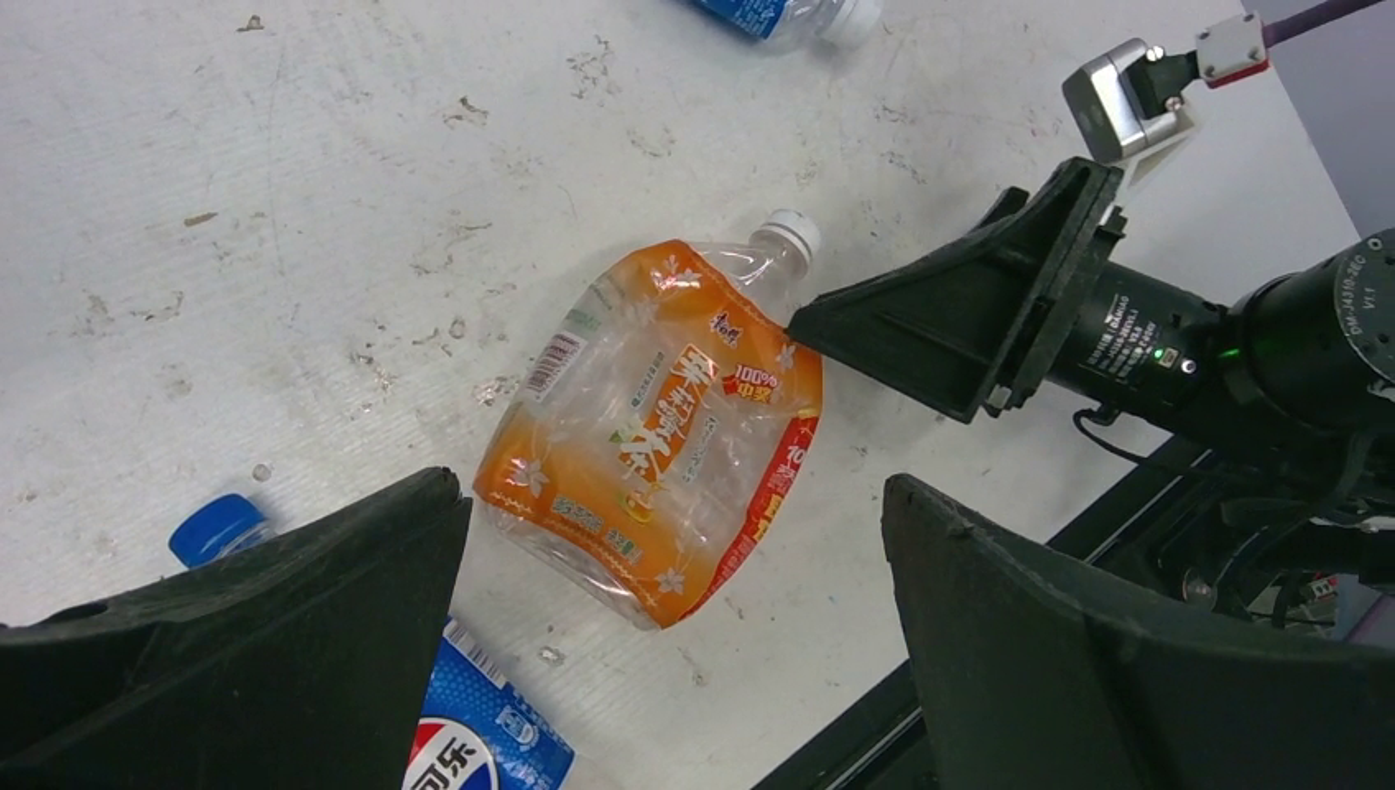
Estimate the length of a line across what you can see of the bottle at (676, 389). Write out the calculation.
True size ≈ 11.9 cm
Opposite edges: (567, 314), (797, 473)
Apparent size = √((797 - 567)² + (473 - 314)²) = 280 px
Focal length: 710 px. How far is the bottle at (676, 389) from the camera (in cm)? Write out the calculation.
Distance from the camera = focal length · true size / apparent size = 710 · 11.9 / 280 = 30.2 cm
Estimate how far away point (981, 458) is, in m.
0.408
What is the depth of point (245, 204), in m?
0.301
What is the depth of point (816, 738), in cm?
35.4
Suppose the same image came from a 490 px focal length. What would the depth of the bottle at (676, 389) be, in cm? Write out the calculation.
Distance from the camera = focal length · true size / apparent size = 490 · 11.9 / 280 = 20.8 cm
